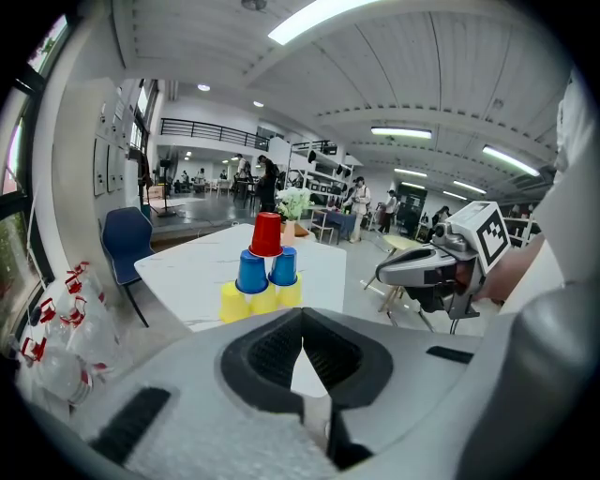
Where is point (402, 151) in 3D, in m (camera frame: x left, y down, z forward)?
(-3.169, -2.704, 3.398)

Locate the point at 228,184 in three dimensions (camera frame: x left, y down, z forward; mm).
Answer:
(2946, -2240, 5245)

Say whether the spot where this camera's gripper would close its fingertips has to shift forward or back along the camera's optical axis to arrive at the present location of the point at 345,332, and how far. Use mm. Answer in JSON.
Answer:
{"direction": "back", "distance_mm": 43}

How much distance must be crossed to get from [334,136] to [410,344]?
4.792 m

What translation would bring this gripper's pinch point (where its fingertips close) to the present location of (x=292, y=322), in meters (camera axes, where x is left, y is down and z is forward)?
(0.013, 0.006, -0.019)

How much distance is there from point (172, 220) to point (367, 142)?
542.1 cm

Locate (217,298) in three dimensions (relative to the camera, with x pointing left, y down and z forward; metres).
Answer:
(0.219, 0.161, 0.331)

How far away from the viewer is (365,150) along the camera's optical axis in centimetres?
418.7

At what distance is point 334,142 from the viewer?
377.2cm

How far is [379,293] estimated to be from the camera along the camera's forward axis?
160.2cm

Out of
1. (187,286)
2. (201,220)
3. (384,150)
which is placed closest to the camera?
(187,286)

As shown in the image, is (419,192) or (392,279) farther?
(419,192)

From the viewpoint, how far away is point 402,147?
3.163 m

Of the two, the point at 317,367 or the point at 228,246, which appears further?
the point at 228,246

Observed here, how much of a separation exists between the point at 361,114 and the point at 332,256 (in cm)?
330.2

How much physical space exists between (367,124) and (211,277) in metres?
4.059

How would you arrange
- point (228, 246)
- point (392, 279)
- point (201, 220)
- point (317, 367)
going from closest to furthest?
point (317, 367) < point (392, 279) < point (228, 246) < point (201, 220)

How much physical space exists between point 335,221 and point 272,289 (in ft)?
9.297

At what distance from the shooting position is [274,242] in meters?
0.280

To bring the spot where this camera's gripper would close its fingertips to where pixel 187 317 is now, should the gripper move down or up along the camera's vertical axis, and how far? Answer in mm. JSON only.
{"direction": "down", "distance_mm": 129}

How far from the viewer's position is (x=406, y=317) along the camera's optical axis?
4.041 feet

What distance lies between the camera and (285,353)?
3.02 inches

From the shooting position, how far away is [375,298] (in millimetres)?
1511

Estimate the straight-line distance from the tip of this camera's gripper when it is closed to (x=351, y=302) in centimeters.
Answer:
155.9

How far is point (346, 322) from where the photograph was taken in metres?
0.080

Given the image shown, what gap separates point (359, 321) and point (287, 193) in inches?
26.99

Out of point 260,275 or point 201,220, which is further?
point 201,220
